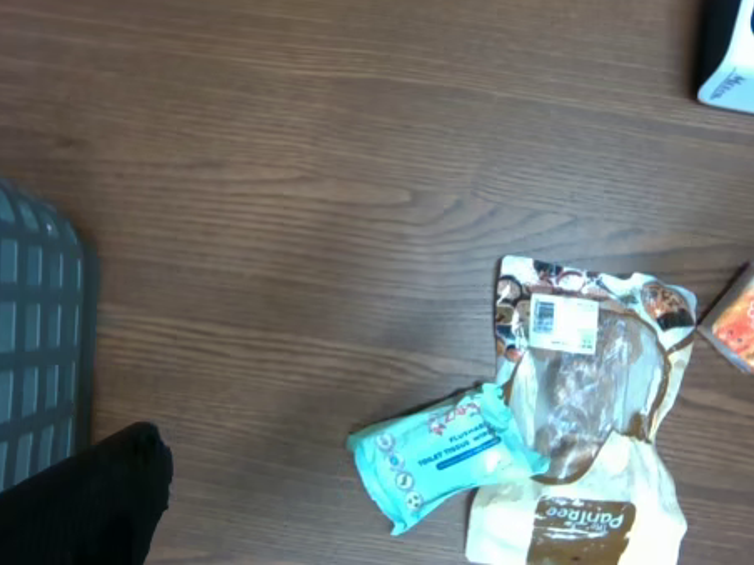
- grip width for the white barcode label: 2 inches
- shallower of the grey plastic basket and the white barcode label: The grey plastic basket
